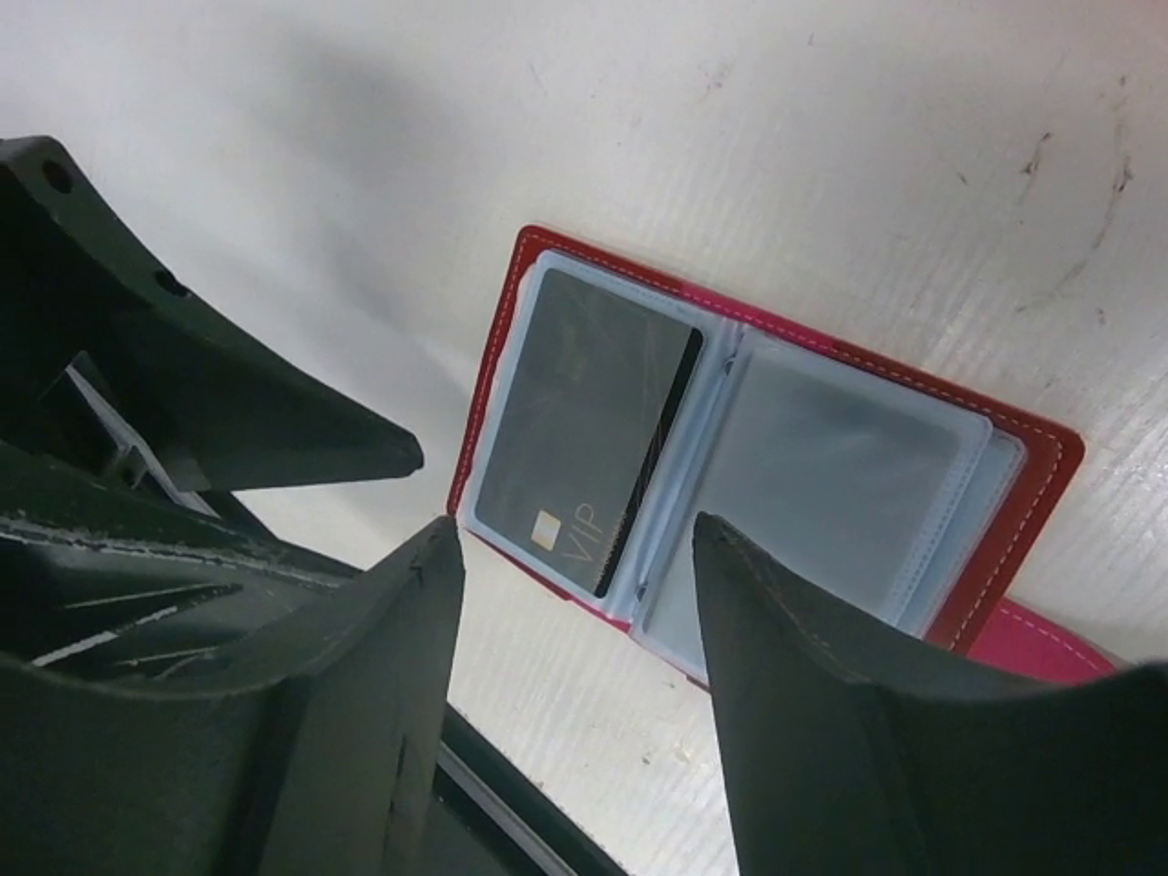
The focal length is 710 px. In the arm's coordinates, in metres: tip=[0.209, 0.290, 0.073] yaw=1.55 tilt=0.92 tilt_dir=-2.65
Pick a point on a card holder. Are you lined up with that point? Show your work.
Card holder: at (643, 402)
Going straight down, the gripper lands at: (686, 492)
Error right in the picture ≈ -0.013 m
Error up in the picture ≈ 0.025 m
Picture right, in the arm's axes = (cos(yaw), sin(yaw)) = (cos(1.55), sin(1.55)) = (0.021, 1.000)
Picture up, in the arm's axes = (-sin(yaw), cos(yaw)) = (-1.000, 0.021)
Move = error right × picture right + error up × picture up = -0.013 × (0.021, 1.000) + 0.025 × (-1.000, 0.021) = (-0.025, -0.012) m
Target = tip + move = (0.209, 0.290) + (-0.025, -0.012) = (0.184, 0.278) m
Distance to move = √((-0.025)² + (-0.012)²) = 0.028 m
Lined up (within 0.02 m)? 0.028 ≥ 0.02, so no
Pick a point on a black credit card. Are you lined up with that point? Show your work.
Black credit card: at (606, 365)
Going straight down, the gripper lands at: (686, 492)
Error right in the picture ≈ -0.025 m
Error up in the picture ≈ 0.034 m
Picture right, in the arm's axes = (cos(yaw), sin(yaw)) = (cos(1.55), sin(1.55)) = (0.021, 1.000)
Picture up, in the arm's axes = (-sin(yaw), cos(yaw)) = (-1.000, 0.021)
Move = error right × picture right + error up × picture up = -0.025 × (0.021, 1.000) + 0.034 × (-1.000, 0.021) = (-0.035, -0.024) m
Target = tip + move = (0.209, 0.290) + (-0.035, -0.024) = (0.174, 0.266) m
Distance to move = √((-0.035)² + (-0.024)²) = 0.042 m
Lined up (within 0.02 m)? 0.042 ≥ 0.02, so no
